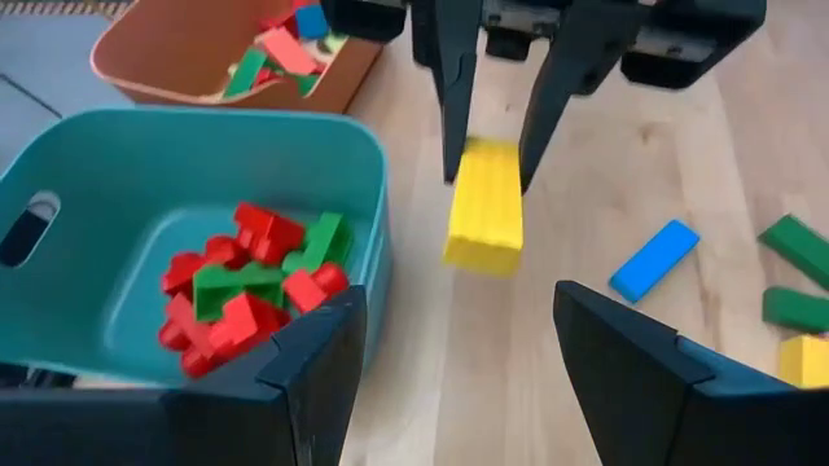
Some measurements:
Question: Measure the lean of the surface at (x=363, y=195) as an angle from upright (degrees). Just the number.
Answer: 9

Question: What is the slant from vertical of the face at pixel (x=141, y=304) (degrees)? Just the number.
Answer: 88

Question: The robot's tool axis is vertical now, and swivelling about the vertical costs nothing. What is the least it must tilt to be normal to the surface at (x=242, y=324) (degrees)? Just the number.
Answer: 14

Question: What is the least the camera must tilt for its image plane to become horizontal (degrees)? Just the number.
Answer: 30

